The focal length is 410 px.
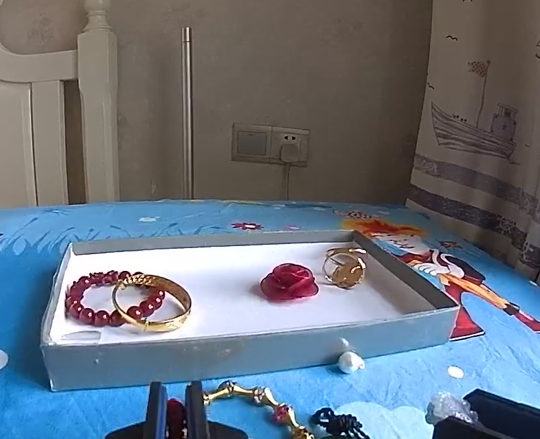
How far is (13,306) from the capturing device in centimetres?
28.1

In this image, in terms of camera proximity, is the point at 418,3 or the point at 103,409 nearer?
the point at 103,409

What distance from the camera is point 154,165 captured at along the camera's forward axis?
936 mm

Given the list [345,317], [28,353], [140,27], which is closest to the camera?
[28,353]

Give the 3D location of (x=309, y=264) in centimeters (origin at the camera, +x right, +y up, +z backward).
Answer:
(4.0, -4.3, -41.0)

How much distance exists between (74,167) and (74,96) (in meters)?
0.170

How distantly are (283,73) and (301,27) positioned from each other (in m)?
0.124

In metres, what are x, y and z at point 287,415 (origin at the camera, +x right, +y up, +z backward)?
(0.013, -0.101, -0.202)

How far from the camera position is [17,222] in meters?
0.457

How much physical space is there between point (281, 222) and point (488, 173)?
0.398 meters

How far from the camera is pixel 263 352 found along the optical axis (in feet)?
0.774

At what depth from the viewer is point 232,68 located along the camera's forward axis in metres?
0.902

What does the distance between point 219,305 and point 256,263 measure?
8.2cm

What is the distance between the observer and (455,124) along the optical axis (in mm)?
681

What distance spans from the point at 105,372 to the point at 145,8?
878 millimetres

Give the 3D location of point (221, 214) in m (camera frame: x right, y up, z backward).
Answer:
(-0.065, 0.007, -0.564)

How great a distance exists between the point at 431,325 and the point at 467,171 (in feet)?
1.588

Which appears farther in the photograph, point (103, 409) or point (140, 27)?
point (140, 27)

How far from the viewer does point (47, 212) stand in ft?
1.636

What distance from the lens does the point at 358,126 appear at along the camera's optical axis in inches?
37.96

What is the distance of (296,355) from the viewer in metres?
0.246

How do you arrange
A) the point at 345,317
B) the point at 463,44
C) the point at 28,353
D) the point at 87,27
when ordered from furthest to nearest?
1. the point at 87,27
2. the point at 463,44
3. the point at 345,317
4. the point at 28,353

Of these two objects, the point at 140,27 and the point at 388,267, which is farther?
the point at 140,27
